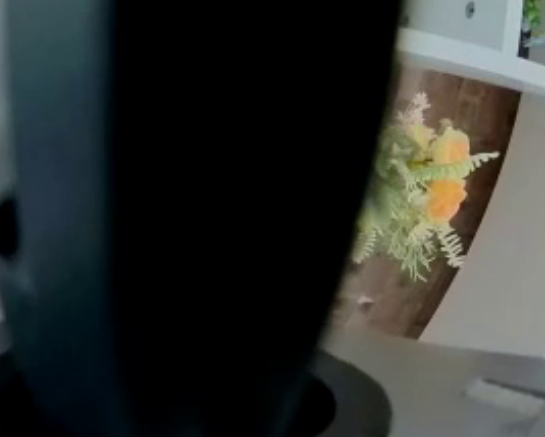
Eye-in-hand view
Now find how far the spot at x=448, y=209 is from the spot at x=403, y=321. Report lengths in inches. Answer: About 23.0 inches apart.
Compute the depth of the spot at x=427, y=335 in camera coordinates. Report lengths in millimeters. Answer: 665 millimeters, roughly.
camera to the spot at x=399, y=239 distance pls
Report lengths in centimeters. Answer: 31.5 centimeters, roughly.
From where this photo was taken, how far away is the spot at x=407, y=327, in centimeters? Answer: Maybe 78.5 centimeters.
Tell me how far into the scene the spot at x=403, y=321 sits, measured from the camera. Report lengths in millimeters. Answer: That's 775 millimeters.
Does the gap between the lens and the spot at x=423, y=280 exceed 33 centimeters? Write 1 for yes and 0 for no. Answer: 1
